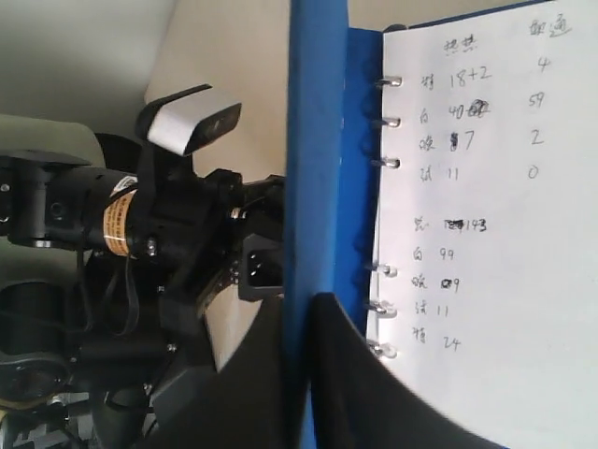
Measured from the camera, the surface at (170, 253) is 26.4 cm away.
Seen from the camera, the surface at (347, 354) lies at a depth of 8.5 cm.
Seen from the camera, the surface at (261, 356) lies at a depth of 8.6 cm.
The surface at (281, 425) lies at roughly 6.7 cm from the camera.
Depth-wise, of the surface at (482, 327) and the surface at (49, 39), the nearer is the surface at (482, 327).
